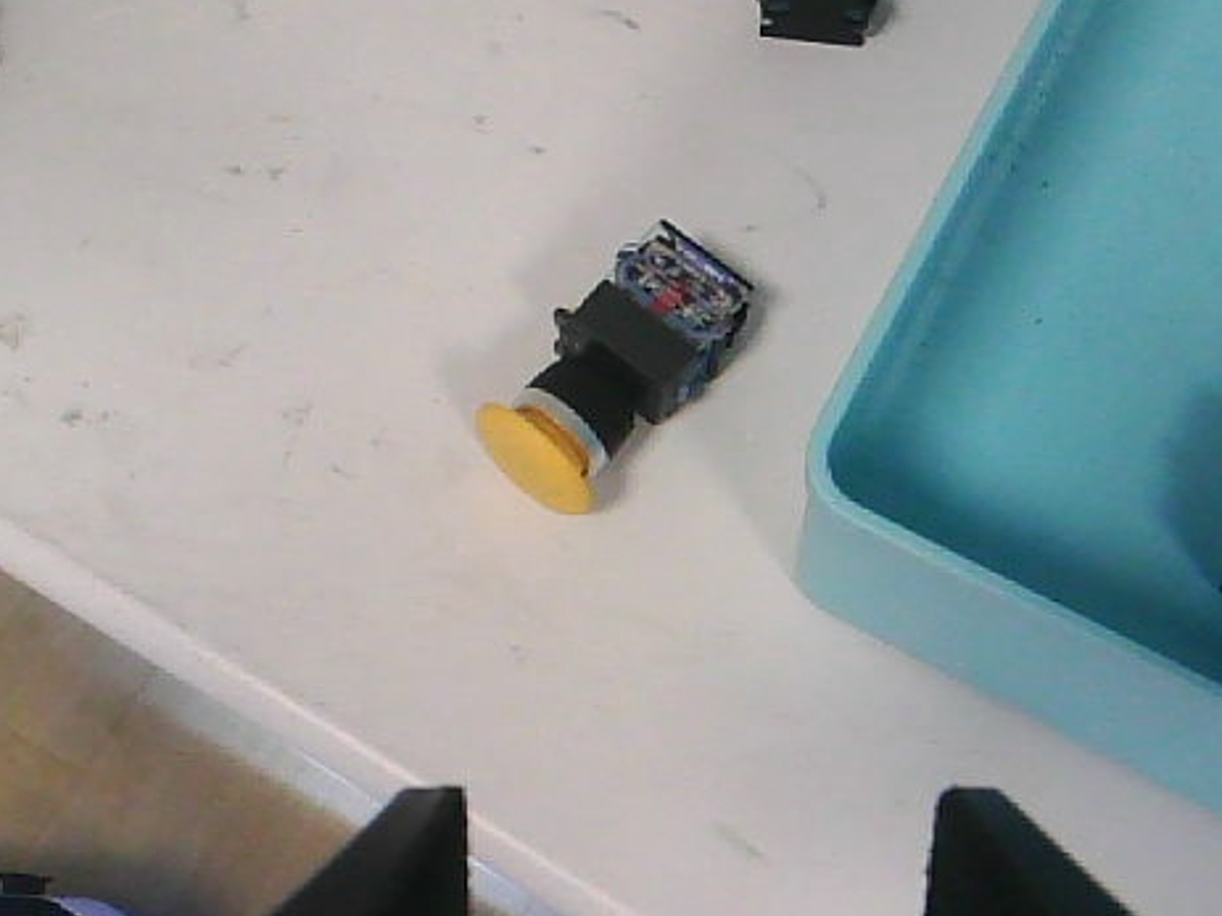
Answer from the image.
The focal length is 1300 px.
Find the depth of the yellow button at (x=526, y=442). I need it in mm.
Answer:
331 millimeters
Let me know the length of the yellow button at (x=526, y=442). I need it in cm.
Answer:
3.8 centimeters
